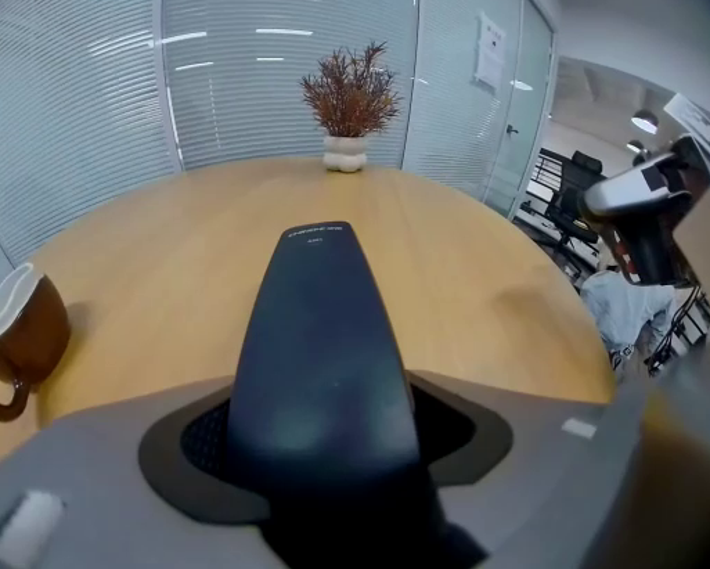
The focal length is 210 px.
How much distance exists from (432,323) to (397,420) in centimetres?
9.2

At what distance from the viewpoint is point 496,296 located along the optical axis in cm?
17.4

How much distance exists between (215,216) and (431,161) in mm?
1330

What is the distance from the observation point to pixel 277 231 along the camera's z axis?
223 mm

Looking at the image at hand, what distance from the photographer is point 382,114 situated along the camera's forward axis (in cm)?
37.9

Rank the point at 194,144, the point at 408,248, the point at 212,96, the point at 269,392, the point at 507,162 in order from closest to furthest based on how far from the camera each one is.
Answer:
the point at 269,392
the point at 408,248
the point at 212,96
the point at 194,144
the point at 507,162

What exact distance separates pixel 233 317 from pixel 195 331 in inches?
1.11

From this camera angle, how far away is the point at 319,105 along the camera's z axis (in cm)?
33.8

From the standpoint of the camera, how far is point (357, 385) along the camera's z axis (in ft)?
0.238

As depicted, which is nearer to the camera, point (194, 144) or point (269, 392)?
point (269, 392)

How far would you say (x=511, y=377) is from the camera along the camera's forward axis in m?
0.118

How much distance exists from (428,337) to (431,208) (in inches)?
9.72

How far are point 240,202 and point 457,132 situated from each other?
1.472 meters

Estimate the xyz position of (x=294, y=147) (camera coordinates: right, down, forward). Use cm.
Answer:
(-24.7, -57.3, 74.6)

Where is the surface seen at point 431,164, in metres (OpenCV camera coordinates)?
(0.495, -0.757, 1.178)

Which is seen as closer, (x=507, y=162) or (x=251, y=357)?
(x=251, y=357)

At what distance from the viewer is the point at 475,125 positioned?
1146mm

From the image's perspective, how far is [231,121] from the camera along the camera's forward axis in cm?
55.8

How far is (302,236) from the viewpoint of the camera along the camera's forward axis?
120 mm

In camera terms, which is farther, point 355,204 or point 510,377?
point 355,204

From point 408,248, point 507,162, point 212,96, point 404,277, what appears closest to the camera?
point 404,277

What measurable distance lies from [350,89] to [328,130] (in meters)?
0.101

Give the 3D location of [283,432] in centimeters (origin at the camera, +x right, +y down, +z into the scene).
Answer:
(-2.4, 5.2, 6.1)
